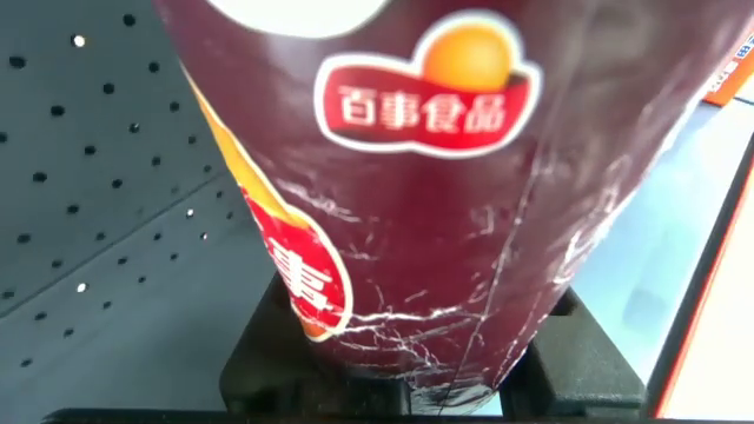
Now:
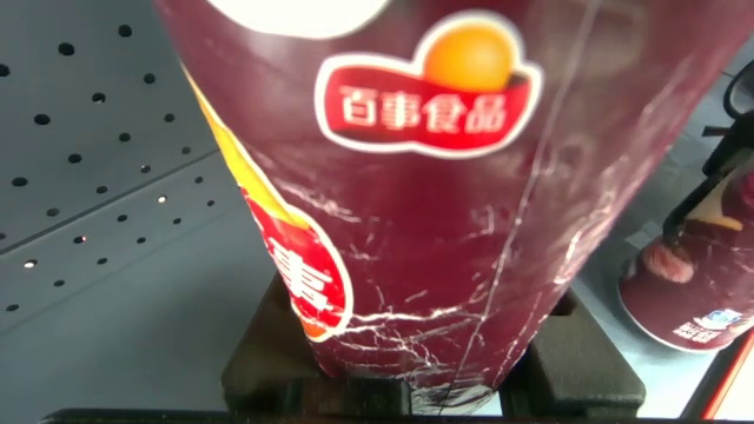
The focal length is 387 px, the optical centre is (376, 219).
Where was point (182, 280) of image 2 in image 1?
[185, 313]
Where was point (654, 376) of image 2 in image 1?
hidden
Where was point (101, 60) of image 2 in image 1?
[90, 116]
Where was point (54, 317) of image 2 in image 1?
[66, 365]
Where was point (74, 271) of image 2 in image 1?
[80, 319]
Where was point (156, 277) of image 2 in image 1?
[160, 313]
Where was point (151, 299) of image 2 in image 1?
[158, 335]
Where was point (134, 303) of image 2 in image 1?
[142, 340]
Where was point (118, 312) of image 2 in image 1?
[127, 352]
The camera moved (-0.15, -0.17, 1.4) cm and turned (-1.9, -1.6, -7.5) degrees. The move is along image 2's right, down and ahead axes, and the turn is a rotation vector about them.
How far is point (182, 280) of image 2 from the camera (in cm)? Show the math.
Match in image 1: (185, 313)
Lens distortion: small
Without the rotation = (185, 313) rotated by (1.9, 1.6, 7.5) degrees = (190, 274)
Disparity in x = 190 - 182 = 8 px, too small to triangulate
Estimated depth ~ 23.3 cm
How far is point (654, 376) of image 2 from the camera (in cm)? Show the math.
Match in image 1: hidden, so can't triangulate
Estimated depth ~ 23.1 cm
